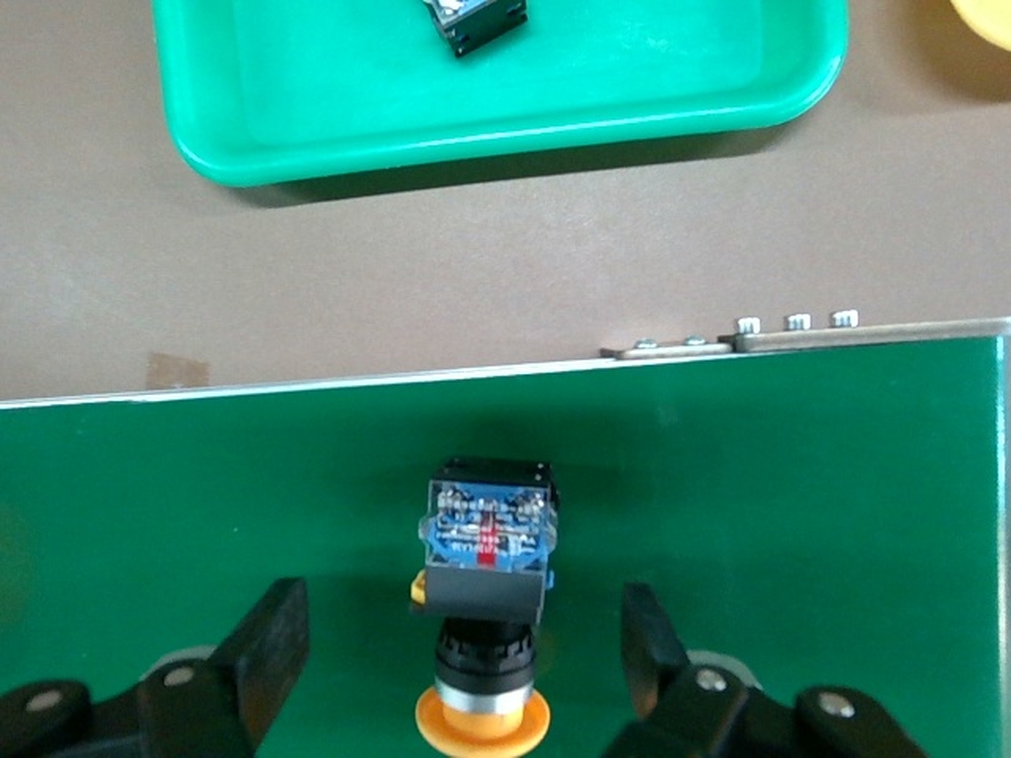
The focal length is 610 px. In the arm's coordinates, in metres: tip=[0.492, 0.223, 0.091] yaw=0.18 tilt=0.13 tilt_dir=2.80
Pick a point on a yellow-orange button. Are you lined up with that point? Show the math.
Yellow-orange button: at (484, 730)
Where the gripper would land: (469, 604)
Offset right in the image ≈ 0.005 m
Offset up in the image ≈ -0.026 m
Image right, in the arm's axes = (cos(yaw), sin(yaw)) = (cos(0.18), sin(0.18)) = (0.984, 0.179)
Image up, in the arm's axes = (-sin(yaw), cos(yaw)) = (-0.179, 0.984)
Move = offset right × image right + offset up × image up = 0.005 × (0.984, 0.179) + (-0.026) × (-0.179, 0.984) = (0.010, -0.025) m
New position = tip + move = (0.492, 0.223) + (0.010, -0.025) = (0.502, 0.198) m
Length of the move = √(0.010² + (-0.025)²) = 0.027 m
Lined up (within 0.02 m)? 0.027 ≥ 0.02, so no
